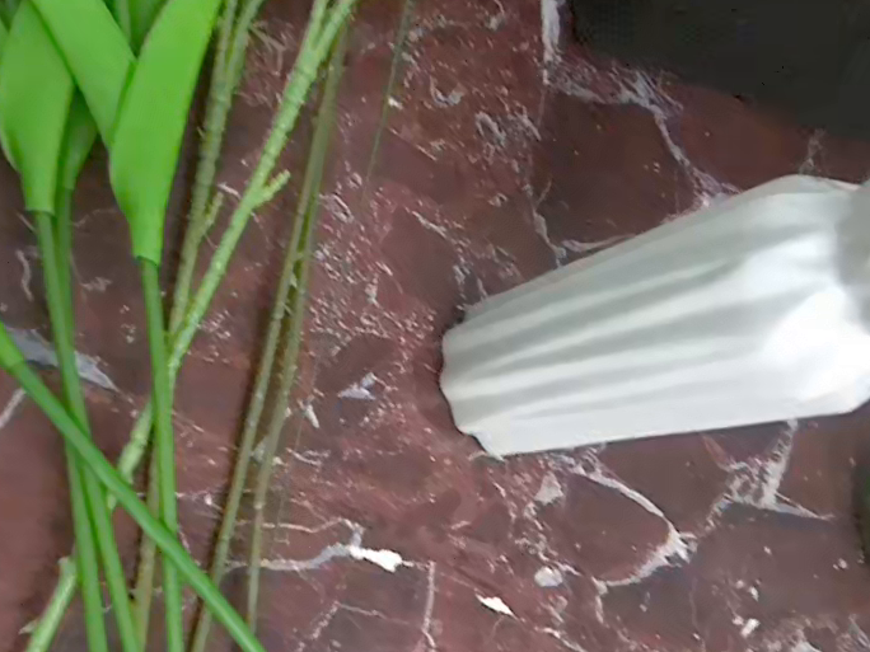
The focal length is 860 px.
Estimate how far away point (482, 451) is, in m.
0.337
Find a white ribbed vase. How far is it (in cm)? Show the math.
Location: (759, 310)
Edge pixels: (692, 213), (758, 422)
Size in the image = sqrt((758 - 692)**2 + (422 - 213)**2) = 219 px
Actual size ~ 5.7 cm
Distance from the camera = focal length * actual size / size in the image = 860 * 5.7 / 219 = 22.4 cm
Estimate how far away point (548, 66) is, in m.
0.398
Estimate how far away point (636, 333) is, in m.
0.238
